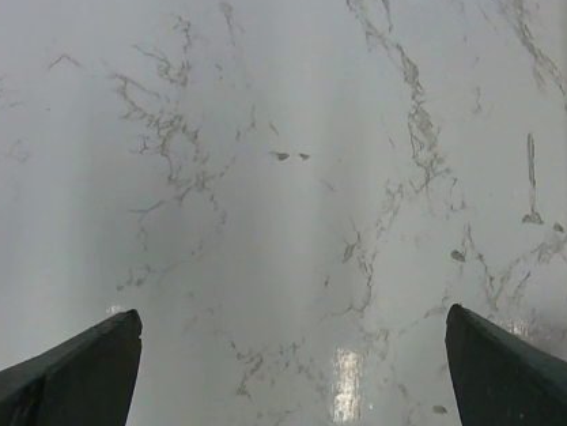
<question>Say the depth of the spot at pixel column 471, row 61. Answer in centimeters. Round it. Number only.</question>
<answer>35</answer>
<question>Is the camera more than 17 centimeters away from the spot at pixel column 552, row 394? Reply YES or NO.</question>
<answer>NO</answer>
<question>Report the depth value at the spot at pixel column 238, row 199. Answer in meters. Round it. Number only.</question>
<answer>0.30</answer>
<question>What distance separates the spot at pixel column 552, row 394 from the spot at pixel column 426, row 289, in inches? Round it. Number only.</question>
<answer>9</answer>
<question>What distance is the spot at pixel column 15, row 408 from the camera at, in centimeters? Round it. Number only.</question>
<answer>8</answer>
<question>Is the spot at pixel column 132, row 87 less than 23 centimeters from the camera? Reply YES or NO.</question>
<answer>NO</answer>
